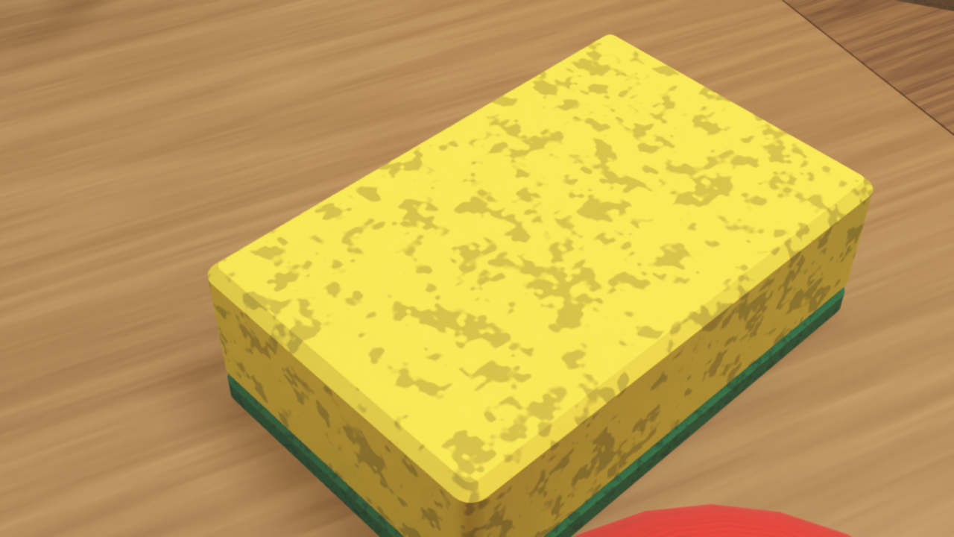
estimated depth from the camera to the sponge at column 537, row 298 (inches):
8.4
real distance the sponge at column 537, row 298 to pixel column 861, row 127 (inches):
4.7
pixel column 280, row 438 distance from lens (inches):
9.1
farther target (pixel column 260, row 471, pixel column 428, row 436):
pixel column 260, row 471
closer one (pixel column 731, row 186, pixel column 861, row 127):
pixel column 731, row 186
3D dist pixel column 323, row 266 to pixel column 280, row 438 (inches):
1.3
